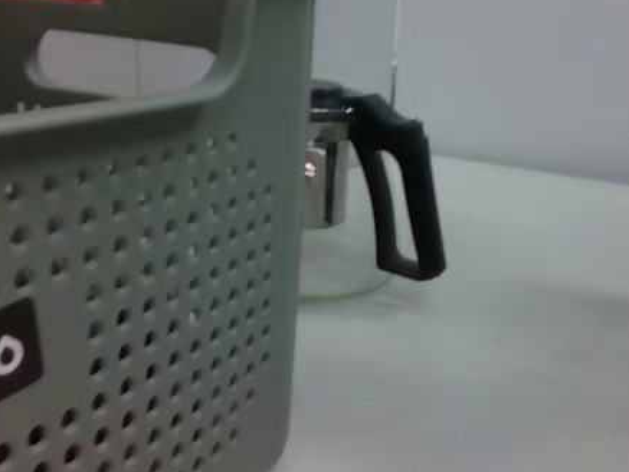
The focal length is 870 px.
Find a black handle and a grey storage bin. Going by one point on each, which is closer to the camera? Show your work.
Black handle: at (377, 128), depth ≈ 48.3 cm
Grey storage bin: at (97, 248), depth ≈ 22.1 cm
Comparison: 22.1 < 48.3
Closer: grey storage bin
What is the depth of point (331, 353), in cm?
45.2
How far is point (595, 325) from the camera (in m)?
0.499
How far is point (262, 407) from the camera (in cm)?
31.3
